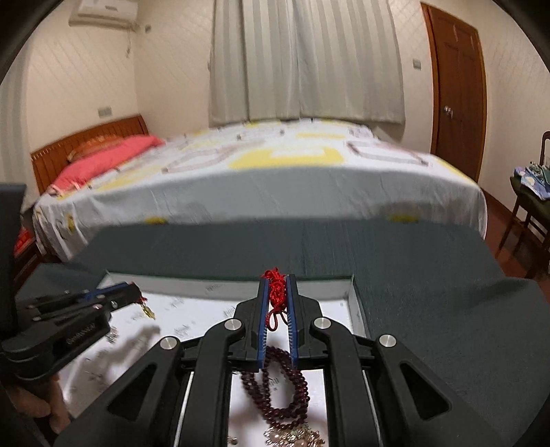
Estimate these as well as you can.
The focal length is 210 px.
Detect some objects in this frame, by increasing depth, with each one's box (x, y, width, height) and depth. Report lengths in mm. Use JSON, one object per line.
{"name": "white shallow box", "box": [60, 273, 306, 174], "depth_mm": 216}
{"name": "bed", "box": [34, 119, 453, 141], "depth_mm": 385}

